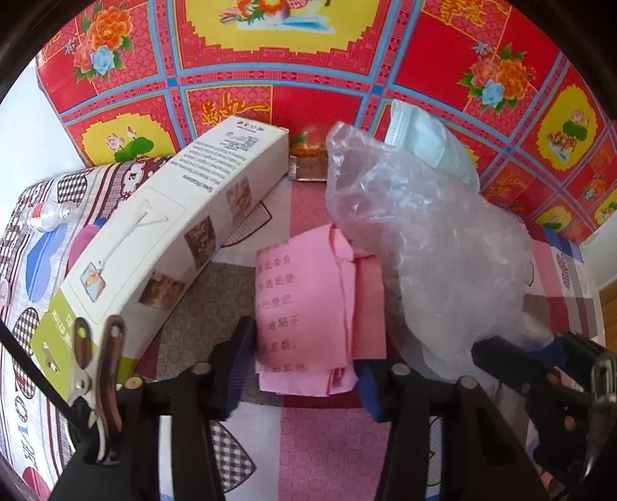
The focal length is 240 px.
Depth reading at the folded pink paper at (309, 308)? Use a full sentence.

The camera sees the folded pink paper at (309, 308) at a depth of 9.6cm.

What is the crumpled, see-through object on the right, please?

A clear plastic bag

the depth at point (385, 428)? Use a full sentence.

Along the camera's viewing axis, point (385, 428) is 10.4cm out.

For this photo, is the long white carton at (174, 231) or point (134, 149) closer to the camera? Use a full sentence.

Comparing the long white carton at (174, 231) and point (134, 149), the smaller distance from the camera belongs to the long white carton at (174, 231).

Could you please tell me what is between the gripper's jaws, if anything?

Folded pink paper with printed text

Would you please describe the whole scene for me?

A gripper reaches over a colourful patterned cloth where several items lie, including folded pink printed paper, a long white and green box and a crumpled clear plastic bag. A pale blue item that looks like a face mask is partly behind the bag. At the back is a bright red covering with floral panels and yellow patches.

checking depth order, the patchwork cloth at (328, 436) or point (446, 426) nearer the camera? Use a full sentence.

For the patchwork cloth at (328, 436) versus point (446, 426), closer to the camera is point (446, 426).

